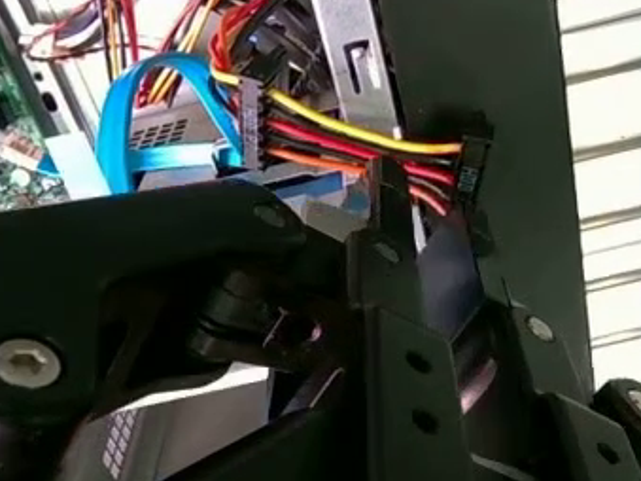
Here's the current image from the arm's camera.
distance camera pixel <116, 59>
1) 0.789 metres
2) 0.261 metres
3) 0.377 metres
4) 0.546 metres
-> 2)
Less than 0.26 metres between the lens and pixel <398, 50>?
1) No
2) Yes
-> 2)
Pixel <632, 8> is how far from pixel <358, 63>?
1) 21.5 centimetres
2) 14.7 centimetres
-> 1)
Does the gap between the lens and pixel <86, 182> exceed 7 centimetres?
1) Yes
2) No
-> 1)
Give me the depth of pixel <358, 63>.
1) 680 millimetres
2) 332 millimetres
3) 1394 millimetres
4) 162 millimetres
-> 4)
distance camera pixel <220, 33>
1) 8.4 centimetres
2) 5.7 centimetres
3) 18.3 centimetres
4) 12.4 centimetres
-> 3)
